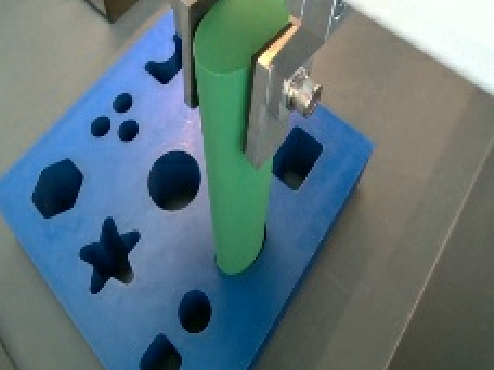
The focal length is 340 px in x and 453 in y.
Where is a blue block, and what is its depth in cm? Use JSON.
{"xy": [139, 280], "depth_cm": 24.1}
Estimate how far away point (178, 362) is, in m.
0.26
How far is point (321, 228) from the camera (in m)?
0.25
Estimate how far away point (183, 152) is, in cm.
28.4
